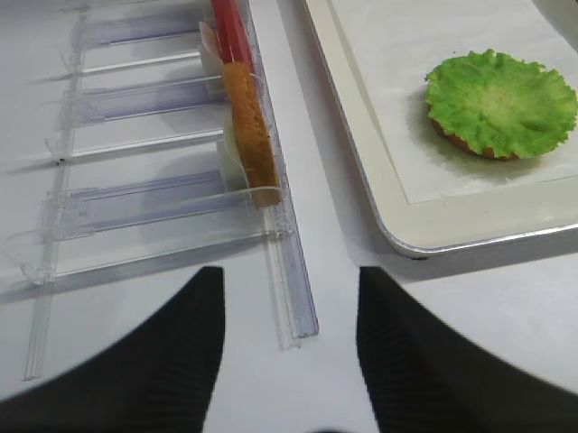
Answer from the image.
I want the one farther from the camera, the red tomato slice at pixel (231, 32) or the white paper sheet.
white paper sheet
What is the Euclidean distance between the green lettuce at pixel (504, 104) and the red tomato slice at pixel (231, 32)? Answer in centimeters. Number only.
22.0
